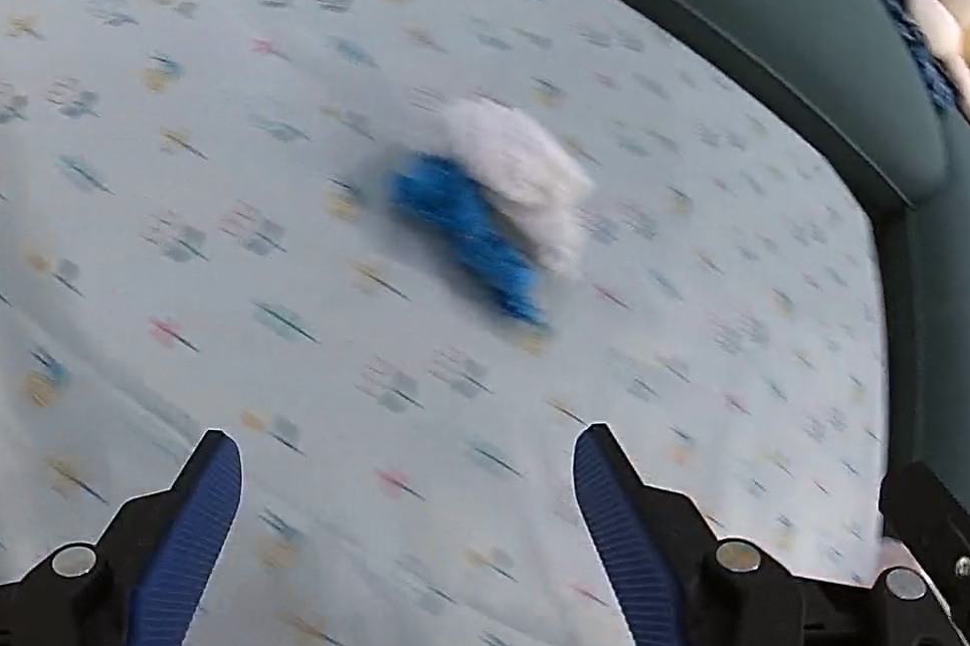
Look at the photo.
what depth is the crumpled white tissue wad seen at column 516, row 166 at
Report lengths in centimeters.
23.0 centimeters or so.

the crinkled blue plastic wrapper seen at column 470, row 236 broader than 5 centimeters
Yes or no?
no

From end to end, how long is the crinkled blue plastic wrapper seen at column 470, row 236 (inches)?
close to 3.0 inches

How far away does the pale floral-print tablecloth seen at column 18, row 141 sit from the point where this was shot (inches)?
Approximately 8.3 inches.

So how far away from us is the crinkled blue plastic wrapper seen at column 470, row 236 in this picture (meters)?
Close to 0.252 meters.

